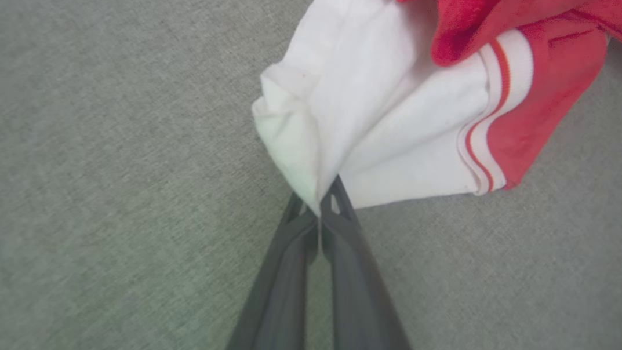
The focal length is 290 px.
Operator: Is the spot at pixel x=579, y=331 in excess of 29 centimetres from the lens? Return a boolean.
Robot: False
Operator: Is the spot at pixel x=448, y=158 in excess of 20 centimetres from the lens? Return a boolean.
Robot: False
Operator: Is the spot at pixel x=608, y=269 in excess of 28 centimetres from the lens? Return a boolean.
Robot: False
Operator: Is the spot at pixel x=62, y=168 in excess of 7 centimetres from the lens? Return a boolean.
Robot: True
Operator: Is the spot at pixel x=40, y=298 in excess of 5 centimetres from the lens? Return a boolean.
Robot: True
